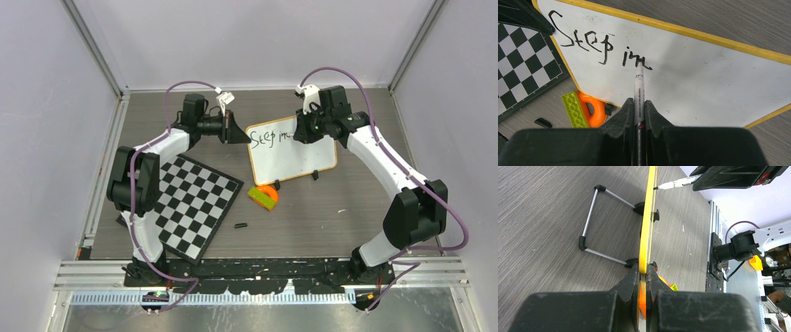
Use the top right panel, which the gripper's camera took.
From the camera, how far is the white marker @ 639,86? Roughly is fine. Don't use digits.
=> one hundred forty-seven millimetres
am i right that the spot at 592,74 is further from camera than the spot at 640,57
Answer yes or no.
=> yes
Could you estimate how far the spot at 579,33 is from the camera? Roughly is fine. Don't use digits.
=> one hundred seventy-seven millimetres
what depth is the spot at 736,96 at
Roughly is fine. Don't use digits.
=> one hundred sixty-eight millimetres
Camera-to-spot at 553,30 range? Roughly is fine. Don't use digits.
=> one hundred eighty-nine millimetres
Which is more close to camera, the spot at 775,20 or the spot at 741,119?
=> the spot at 741,119
